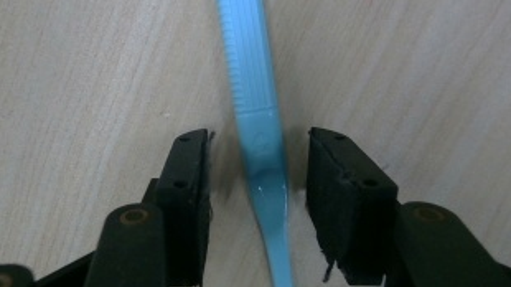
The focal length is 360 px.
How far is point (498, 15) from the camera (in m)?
0.10
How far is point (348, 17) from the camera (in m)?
0.10
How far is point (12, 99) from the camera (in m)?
0.11
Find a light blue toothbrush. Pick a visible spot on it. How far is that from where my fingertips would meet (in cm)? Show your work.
Where the fingertips would meet: at (261, 155), depth ≈ 11.4 cm
Light blue toothbrush: at (251, 53), depth ≈ 10.5 cm
Forward = object depth − fingertip depth = 10.5 − 11.4 = -0.9 cm
Right of the fingertips ≈ -0.4 cm
Down from the fingertips ≈ -3.1 cm
Straight-line distance = √(forward² + right² + down²) = √((-0.9)² + (-0.4)² + (-3.1)²) = 3.3 cm
